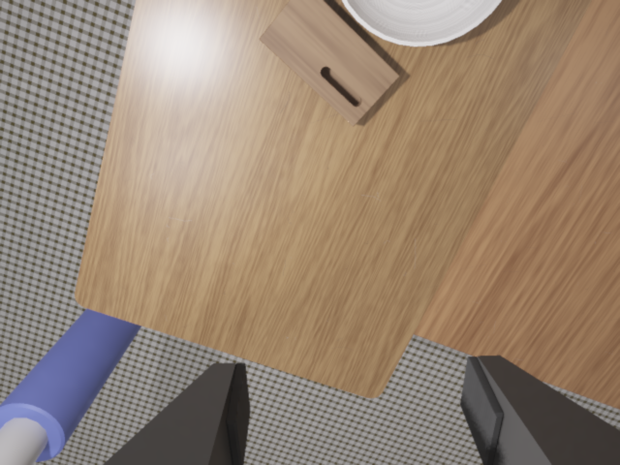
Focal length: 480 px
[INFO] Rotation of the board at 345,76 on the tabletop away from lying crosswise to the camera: 42°
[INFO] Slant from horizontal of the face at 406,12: 31°
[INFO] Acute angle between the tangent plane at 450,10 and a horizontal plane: 38°
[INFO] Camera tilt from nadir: 22°
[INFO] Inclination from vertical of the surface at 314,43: 90°
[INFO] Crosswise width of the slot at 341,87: 0.4 in
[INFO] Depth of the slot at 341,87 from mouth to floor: 0.7 in
